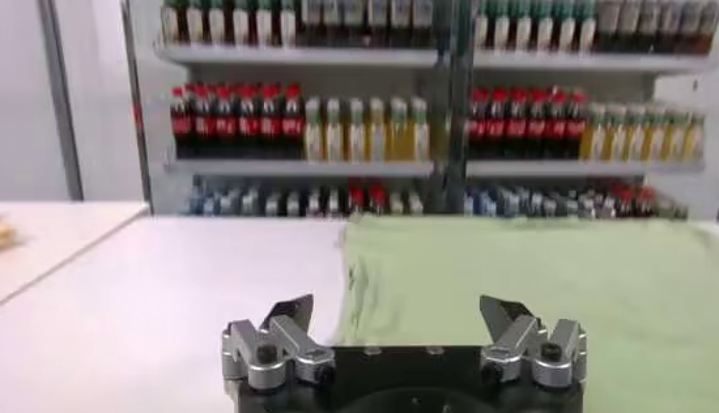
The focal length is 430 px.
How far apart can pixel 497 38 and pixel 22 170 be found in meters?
2.249

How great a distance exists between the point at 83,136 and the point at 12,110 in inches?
12.28

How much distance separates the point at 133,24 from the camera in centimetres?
125.5

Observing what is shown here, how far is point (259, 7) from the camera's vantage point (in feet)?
3.689

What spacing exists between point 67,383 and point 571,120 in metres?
1.267

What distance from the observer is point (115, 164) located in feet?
6.959

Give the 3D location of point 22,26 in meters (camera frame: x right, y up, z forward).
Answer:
(-1.459, 0.779, 1.879)

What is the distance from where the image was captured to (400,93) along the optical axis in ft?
4.562

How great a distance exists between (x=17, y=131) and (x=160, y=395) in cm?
235.4

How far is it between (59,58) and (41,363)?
2.102 metres

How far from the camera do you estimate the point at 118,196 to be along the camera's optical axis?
7.149 feet

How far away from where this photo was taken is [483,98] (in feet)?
3.891

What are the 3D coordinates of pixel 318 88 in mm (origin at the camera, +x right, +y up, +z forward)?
(-131, 378, 1373)

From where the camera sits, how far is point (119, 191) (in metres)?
2.171

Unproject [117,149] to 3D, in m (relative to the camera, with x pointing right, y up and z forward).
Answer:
(-1.171, 0.275, 2.095)

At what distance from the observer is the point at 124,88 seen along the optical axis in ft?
6.548

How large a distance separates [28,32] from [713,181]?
2.858 metres

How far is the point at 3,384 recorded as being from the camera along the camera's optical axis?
0.945 ft
